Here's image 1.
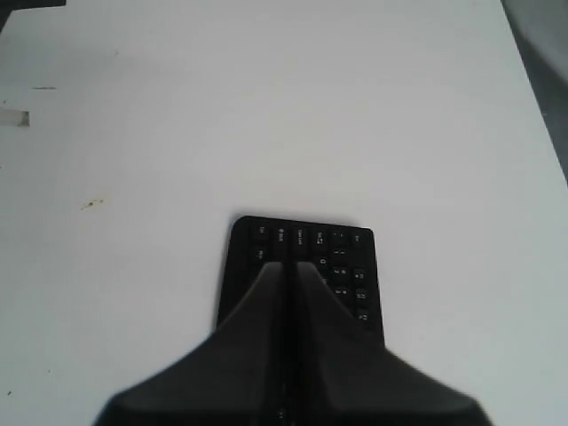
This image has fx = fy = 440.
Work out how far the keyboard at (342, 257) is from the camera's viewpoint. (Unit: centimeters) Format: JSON {"answer_cm": 41.4}
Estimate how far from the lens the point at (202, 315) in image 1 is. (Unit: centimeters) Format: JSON {"answer_cm": 38.1}
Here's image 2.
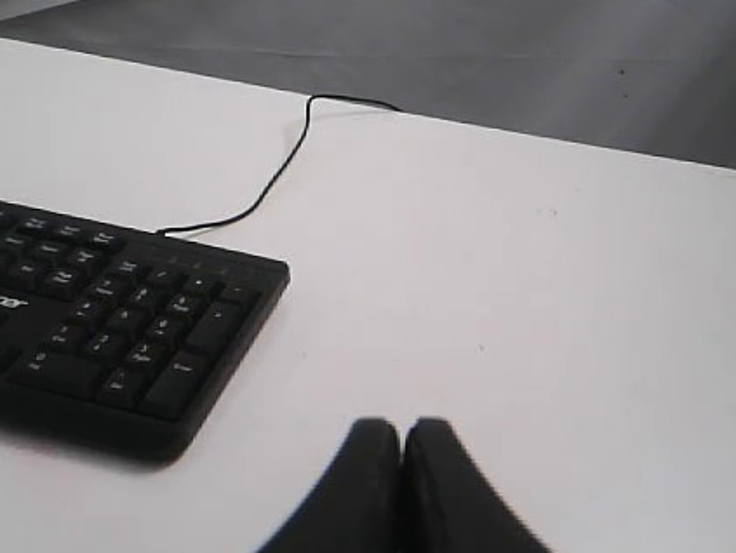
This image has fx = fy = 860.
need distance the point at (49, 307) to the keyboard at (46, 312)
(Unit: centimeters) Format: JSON {"answer_cm": 0.3}
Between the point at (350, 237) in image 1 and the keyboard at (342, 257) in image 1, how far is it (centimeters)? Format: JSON {"answer_cm": 2.4}
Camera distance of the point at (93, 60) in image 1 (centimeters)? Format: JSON {"answer_cm": 49.2}
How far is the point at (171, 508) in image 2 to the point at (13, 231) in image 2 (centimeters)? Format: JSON {"answer_cm": 19.2}
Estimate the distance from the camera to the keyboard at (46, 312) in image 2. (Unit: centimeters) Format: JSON {"answer_cm": 39.7}
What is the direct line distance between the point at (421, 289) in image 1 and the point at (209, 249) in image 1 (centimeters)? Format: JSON {"answer_cm": 21.3}
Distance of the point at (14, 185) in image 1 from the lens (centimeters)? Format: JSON {"answer_cm": 40.3}
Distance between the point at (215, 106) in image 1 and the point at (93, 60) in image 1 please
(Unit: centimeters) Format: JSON {"answer_cm": 14.3}
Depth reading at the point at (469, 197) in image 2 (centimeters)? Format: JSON {"answer_cm": 59.0}
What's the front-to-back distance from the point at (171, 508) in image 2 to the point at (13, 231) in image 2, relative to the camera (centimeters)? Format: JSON {"answer_cm": 11.2}
